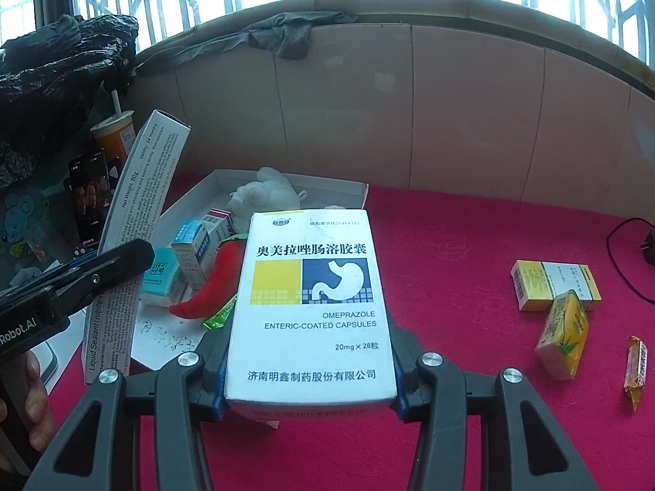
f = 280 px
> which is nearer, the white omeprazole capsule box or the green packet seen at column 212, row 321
the white omeprazole capsule box
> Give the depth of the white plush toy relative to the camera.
351 mm
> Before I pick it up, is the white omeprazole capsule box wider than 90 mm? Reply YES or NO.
NO
